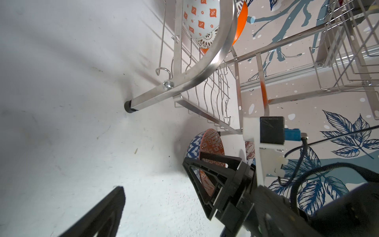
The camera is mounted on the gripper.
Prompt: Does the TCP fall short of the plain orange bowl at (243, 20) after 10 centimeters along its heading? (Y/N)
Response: Y

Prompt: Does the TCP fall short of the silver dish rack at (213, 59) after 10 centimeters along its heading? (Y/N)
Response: N

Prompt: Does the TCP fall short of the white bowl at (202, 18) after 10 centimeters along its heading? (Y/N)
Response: Y

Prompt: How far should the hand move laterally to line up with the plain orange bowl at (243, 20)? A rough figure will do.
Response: right by 4 inches

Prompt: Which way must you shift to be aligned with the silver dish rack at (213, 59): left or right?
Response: right

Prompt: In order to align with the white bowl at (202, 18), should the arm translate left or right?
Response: right

